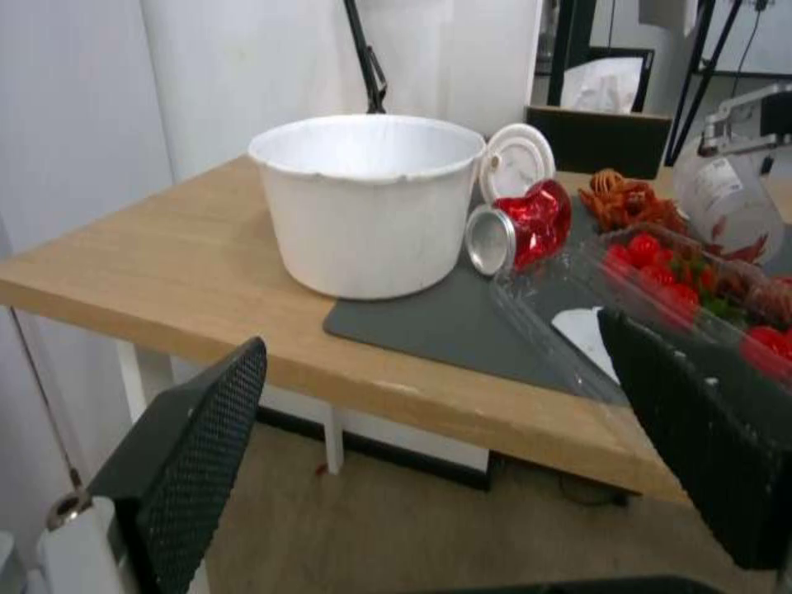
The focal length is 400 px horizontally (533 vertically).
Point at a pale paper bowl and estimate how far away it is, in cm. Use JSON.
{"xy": [371, 202], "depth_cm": 30.6}
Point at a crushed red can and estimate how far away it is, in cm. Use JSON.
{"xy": [524, 227], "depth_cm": 39.1}
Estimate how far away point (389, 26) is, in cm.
83.3
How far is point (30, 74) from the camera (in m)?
0.776
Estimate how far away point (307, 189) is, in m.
0.312
